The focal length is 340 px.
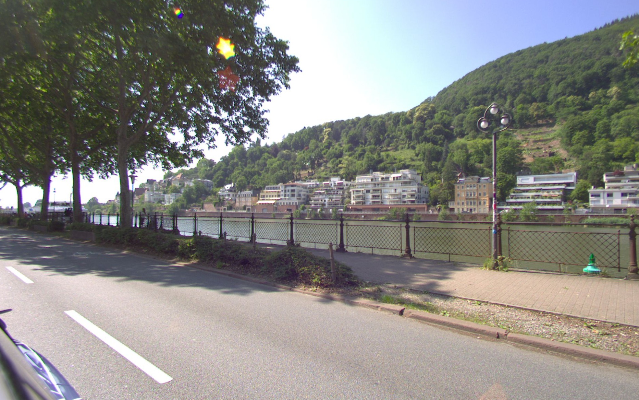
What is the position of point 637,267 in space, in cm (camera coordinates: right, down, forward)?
(636, 130, 688)

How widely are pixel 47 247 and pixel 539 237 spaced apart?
17859mm

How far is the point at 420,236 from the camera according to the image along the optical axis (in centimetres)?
991

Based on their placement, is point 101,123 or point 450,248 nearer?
point 450,248

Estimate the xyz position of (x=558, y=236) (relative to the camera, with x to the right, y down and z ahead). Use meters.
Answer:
(5.46, 0.82, 7.83)

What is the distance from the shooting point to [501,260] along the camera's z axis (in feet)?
26.8

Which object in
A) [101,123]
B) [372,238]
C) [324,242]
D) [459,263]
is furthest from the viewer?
[101,123]

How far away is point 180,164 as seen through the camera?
101ft

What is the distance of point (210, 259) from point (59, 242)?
40.3 feet

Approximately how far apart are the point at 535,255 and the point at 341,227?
566cm

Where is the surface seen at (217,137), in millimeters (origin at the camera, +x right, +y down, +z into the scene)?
(-7254, -4338, 24207)

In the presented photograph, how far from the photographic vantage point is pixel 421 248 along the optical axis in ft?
32.5

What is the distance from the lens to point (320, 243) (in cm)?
1254

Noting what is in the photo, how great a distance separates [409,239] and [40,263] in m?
10.6

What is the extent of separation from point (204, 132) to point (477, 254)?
20.3 meters

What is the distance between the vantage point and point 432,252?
9.66 meters

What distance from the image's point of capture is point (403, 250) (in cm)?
1039

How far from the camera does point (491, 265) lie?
8.26 m

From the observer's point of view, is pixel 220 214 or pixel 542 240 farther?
pixel 220 214

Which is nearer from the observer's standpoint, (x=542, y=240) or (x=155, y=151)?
(x=542, y=240)

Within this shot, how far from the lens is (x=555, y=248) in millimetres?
7802

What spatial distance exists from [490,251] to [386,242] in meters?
3.01

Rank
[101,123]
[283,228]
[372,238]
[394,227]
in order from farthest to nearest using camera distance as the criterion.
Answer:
[101,123] → [283,228] → [372,238] → [394,227]
